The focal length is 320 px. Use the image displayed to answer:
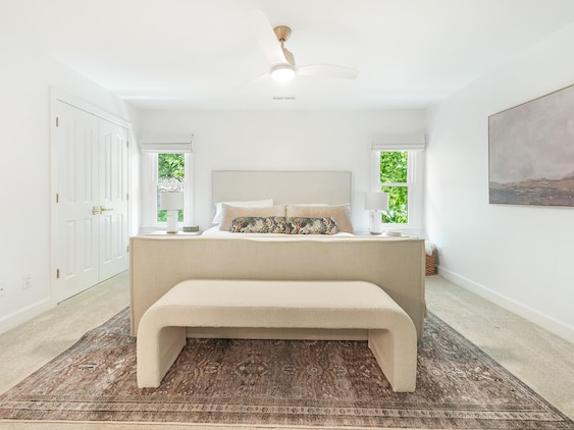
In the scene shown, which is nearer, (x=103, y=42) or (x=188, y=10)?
(x=188, y=10)

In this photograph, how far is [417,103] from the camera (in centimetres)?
445

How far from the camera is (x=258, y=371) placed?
6.04ft

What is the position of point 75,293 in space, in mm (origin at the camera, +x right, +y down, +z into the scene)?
(-2221, 830, 3276)

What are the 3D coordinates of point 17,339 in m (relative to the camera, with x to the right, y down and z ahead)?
(-1.93, 0.90, 2.23)

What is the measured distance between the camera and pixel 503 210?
3135mm

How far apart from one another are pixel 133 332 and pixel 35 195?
156 centimetres

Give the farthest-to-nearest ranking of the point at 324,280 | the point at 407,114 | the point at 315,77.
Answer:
the point at 407,114 → the point at 315,77 → the point at 324,280

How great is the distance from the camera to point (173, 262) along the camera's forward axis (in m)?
2.18

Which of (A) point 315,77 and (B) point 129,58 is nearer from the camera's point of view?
(B) point 129,58

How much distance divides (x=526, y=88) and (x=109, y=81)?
4.20 meters

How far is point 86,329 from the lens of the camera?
7.94 feet

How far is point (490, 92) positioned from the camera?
3.29 metres

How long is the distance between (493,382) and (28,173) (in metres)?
3.68

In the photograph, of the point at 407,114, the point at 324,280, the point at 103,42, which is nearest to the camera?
the point at 324,280

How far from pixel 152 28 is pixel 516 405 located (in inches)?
132

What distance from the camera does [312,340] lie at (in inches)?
88.1

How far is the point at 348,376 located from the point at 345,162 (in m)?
3.51

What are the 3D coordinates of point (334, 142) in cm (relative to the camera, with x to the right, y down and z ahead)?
(72, -111, 482)

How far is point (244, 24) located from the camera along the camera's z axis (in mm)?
2413

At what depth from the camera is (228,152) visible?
481 centimetres

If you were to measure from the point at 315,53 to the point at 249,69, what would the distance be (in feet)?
2.50

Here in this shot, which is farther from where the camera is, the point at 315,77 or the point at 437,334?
the point at 315,77
